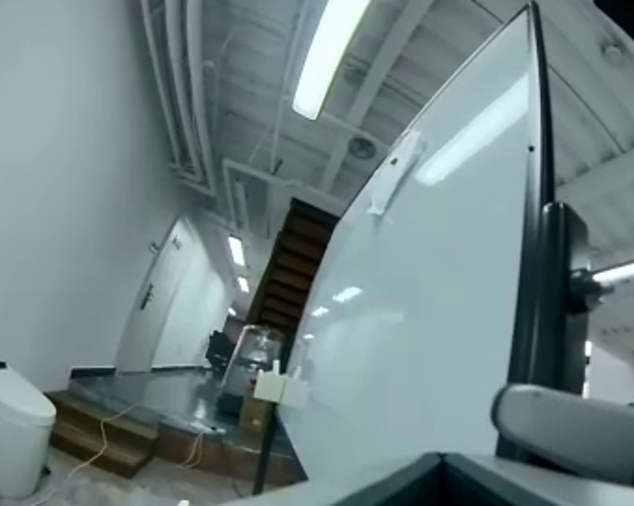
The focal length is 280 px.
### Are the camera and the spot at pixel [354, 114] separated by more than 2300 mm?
nope

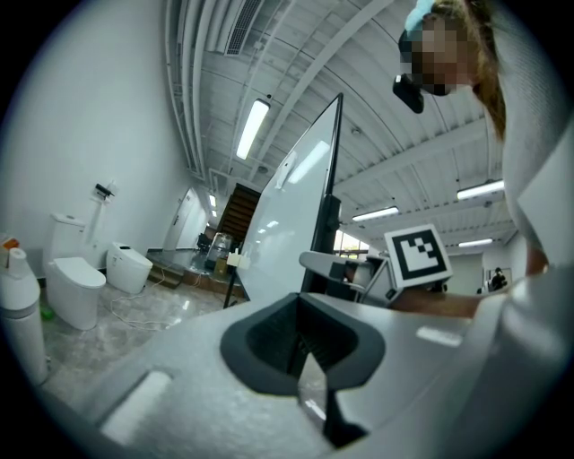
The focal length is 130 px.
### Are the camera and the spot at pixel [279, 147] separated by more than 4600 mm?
nope

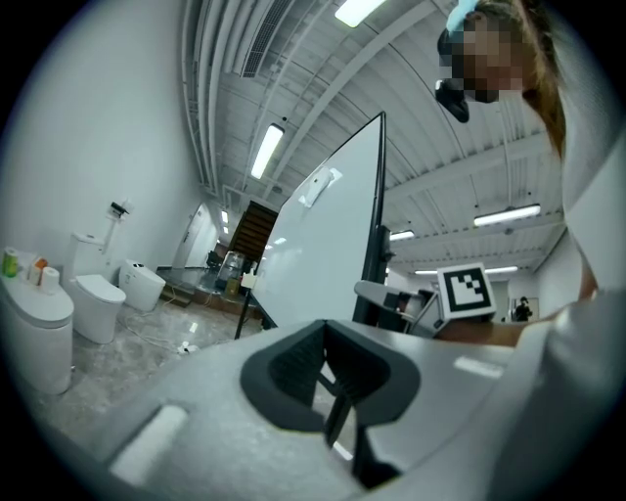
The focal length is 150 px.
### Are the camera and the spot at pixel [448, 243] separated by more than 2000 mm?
yep

